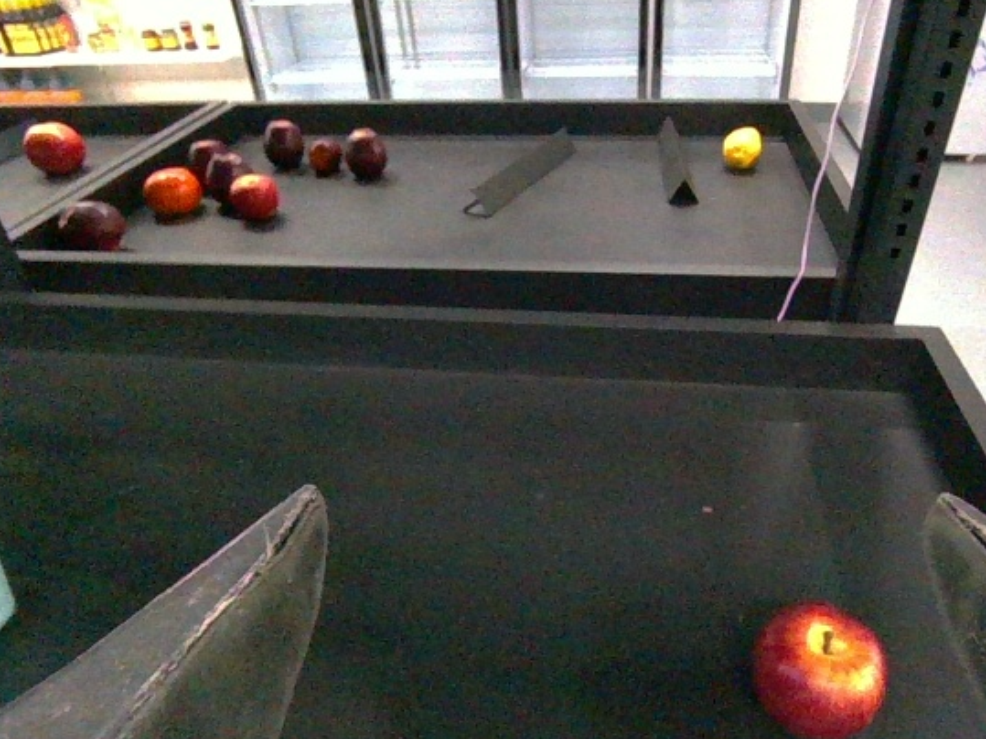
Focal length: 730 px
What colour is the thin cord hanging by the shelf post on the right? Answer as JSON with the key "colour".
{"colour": "pink"}
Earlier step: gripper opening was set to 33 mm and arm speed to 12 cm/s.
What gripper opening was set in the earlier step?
The gripper opening was set to 33 mm.
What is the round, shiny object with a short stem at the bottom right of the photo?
It is an apple.
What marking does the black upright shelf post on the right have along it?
It has a row of holes or slots running along its length.
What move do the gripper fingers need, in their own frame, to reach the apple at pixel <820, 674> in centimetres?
Right 14.7 cm, down 32.1 cm, forward 21.0 cm
